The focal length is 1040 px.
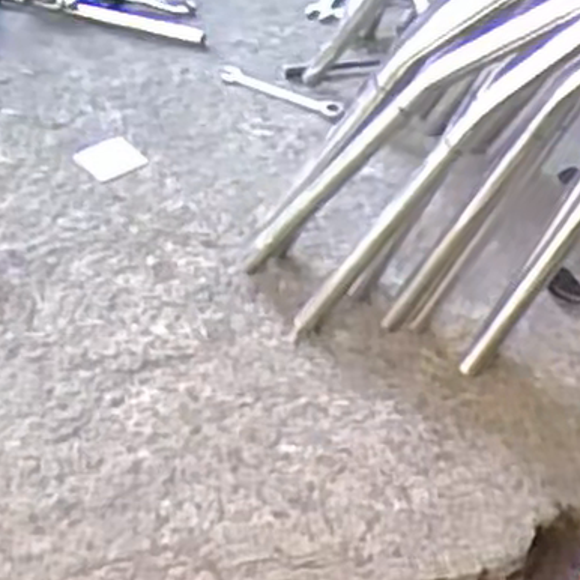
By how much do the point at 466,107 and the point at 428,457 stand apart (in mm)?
281

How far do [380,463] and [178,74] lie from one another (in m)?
0.611

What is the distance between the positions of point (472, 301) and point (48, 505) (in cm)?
42.0

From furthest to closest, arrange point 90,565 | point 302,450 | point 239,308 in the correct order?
point 239,308 > point 302,450 > point 90,565

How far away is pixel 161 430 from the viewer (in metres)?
0.850

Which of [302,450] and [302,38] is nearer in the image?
[302,450]

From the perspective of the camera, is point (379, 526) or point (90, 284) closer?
point (379, 526)

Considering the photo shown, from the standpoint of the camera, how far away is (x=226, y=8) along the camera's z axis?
1369 millimetres

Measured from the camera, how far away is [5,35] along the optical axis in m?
1.307

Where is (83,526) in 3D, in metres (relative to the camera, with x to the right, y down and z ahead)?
(-0.151, 0.173, 0.775)

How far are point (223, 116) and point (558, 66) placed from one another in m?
0.508

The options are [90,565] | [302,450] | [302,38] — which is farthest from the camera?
[302,38]

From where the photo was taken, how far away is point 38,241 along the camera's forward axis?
1027 mm

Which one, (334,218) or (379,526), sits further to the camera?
(334,218)

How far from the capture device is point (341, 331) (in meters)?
0.952

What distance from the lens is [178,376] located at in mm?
899

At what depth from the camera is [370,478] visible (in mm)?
818

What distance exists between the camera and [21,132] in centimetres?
115.9

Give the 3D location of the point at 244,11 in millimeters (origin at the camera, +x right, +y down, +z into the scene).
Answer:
(-60, -368, 1369)

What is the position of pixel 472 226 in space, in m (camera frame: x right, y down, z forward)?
(0.152, -0.053, 0.862)

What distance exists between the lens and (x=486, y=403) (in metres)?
0.884

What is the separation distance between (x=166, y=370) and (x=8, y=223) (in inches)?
10.40

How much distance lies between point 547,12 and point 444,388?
0.325 metres
